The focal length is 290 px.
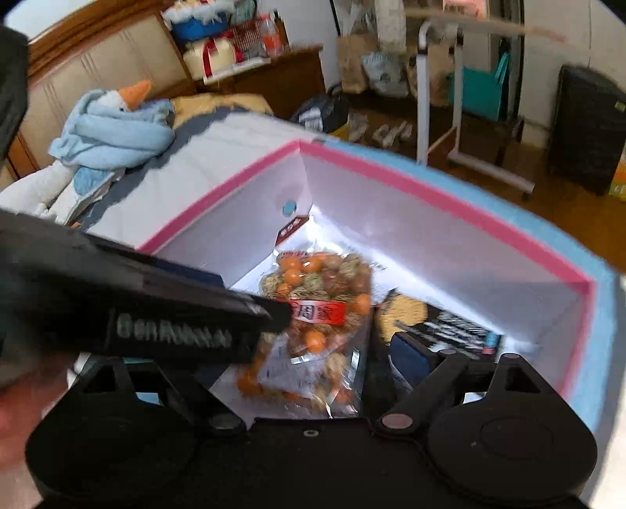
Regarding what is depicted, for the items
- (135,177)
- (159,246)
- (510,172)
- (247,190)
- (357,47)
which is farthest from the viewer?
(357,47)

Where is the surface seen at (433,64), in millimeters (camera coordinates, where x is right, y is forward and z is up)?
(523, 923, 877)

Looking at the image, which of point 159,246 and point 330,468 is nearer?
point 330,468

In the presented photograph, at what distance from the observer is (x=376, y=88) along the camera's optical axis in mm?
1244

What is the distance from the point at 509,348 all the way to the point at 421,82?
0.70 m

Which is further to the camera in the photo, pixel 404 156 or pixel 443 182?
pixel 404 156

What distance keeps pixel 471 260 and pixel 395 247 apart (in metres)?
0.08

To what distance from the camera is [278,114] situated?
948 millimetres

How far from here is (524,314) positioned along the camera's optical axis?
0.19 metres

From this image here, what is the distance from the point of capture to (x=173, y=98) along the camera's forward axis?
81.9 cm

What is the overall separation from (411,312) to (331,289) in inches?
2.91

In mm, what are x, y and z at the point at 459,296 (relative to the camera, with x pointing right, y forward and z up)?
(138, 244, -23)

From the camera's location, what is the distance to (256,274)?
314mm

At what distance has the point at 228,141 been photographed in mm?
560

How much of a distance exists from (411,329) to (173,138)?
71.8 cm

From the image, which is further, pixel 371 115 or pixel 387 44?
pixel 371 115

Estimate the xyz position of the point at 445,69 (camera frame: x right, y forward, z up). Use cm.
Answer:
(56.6, 90.9, 85.0)

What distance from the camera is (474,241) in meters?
0.19

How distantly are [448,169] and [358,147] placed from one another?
817 millimetres

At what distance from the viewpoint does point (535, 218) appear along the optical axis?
29.4 centimetres

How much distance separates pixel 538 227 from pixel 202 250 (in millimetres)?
391

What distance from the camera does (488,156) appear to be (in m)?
1.01

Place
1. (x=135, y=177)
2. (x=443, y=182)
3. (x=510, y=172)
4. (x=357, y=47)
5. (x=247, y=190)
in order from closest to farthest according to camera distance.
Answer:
(x=247, y=190)
(x=443, y=182)
(x=135, y=177)
(x=510, y=172)
(x=357, y=47)
